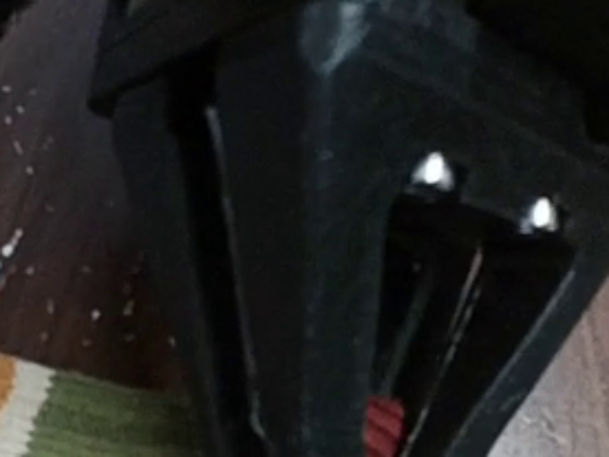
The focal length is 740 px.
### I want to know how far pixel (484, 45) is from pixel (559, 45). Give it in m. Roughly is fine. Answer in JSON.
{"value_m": 0.01}

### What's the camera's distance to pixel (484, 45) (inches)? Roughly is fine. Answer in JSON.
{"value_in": 3}

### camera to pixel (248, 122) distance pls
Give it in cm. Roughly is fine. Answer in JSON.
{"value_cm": 8}

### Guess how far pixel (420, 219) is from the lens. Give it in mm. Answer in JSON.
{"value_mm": 99}

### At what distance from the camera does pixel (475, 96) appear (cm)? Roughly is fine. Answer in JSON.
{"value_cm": 8}

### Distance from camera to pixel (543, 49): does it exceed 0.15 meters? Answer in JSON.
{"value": false}

